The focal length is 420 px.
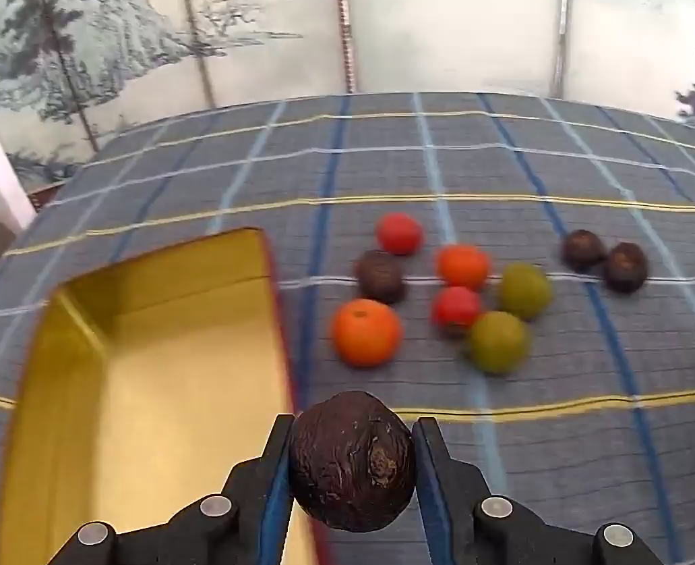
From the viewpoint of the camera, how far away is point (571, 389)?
0.707ft

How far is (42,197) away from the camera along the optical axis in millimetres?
1383

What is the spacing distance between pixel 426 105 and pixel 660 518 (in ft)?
1.82

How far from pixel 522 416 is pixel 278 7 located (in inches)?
39.87

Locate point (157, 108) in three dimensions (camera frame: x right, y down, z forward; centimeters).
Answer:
(-60.2, -56.6, 114.5)

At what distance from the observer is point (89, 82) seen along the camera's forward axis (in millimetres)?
1062

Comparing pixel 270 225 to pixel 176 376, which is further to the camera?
pixel 270 225

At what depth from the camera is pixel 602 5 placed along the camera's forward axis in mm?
647

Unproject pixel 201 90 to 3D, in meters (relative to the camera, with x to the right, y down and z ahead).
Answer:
(-0.437, -0.588, 1.106)

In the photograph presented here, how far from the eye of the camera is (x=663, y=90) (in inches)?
27.92

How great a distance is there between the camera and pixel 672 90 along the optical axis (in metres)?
0.70

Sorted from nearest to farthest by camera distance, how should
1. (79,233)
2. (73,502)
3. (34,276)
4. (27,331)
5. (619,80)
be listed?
1. (73,502)
2. (27,331)
3. (34,276)
4. (79,233)
5. (619,80)

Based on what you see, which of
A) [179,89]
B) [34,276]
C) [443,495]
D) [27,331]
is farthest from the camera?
[179,89]

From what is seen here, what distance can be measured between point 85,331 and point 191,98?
1.07 meters

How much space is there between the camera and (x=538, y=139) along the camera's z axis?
0.46 metres

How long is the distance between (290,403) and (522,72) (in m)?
0.96

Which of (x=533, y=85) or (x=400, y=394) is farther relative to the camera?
(x=533, y=85)

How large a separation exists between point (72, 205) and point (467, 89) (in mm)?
850

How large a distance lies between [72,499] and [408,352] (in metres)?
0.23

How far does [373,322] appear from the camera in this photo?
0.762ft

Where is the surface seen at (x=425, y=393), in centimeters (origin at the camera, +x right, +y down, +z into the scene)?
(4.4, 6.3, 22.8)

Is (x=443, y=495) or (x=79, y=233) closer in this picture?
(x=443, y=495)

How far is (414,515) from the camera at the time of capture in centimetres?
17.8
